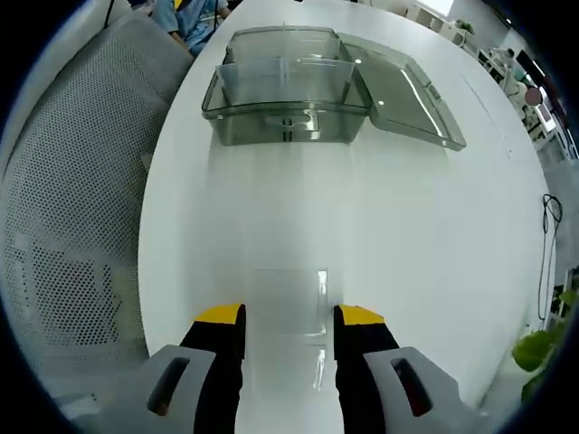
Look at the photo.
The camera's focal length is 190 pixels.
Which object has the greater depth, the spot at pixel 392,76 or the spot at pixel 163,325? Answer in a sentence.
Of the two, the spot at pixel 392,76 and the spot at pixel 163,325, the farther is the spot at pixel 392,76.
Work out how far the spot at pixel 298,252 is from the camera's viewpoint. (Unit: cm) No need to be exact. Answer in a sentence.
The depth at the spot at pixel 298,252 is 13 cm.
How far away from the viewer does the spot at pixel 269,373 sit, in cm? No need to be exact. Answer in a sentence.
Looking through the camera, the spot at pixel 269,373 is about 11 cm away.
